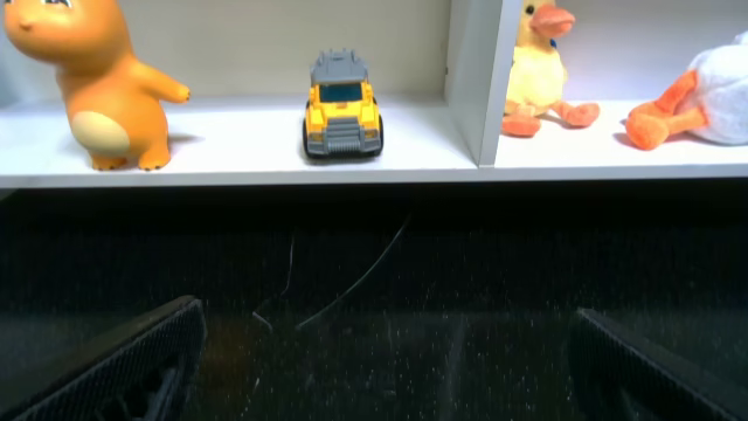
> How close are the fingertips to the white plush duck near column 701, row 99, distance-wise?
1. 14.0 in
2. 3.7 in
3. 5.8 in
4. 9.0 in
1
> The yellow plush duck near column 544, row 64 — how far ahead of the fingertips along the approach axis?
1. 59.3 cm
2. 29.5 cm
2
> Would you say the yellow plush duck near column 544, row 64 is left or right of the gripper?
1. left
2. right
2
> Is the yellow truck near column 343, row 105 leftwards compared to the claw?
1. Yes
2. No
1
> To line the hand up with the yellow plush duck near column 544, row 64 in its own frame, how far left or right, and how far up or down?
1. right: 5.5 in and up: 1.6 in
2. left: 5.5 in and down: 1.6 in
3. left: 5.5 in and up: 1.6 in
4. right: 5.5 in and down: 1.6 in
1
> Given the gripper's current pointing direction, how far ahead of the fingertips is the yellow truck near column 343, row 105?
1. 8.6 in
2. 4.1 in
1
